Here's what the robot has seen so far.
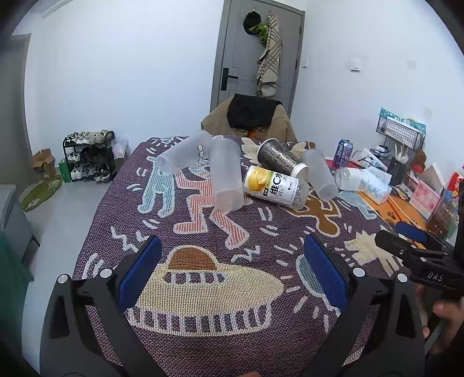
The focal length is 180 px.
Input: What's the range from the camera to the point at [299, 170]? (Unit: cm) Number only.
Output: 41.3
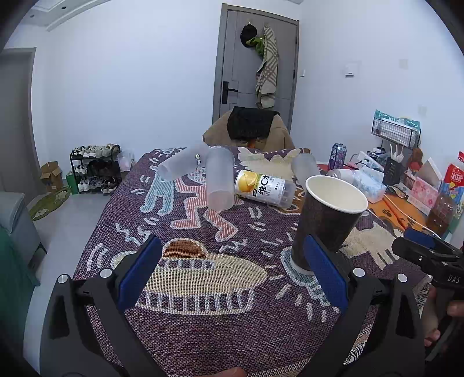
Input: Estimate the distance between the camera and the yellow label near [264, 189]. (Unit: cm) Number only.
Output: 37.4
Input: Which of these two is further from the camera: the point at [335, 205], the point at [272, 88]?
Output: point at [272, 88]
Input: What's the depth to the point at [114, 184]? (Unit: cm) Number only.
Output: 163.7
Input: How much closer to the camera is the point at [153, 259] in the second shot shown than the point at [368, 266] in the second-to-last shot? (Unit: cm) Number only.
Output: 14.0
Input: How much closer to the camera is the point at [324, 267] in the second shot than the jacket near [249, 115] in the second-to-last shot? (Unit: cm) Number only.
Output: 94.9
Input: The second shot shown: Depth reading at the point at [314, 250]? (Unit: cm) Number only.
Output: 9.5
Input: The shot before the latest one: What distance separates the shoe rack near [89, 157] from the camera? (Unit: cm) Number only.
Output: 139.5
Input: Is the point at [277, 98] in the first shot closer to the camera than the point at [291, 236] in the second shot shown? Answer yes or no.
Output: No.
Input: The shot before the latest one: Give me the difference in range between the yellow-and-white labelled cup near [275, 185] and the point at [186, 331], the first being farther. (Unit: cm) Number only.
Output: 19.5
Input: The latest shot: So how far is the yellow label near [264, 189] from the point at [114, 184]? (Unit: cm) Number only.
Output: 184.2
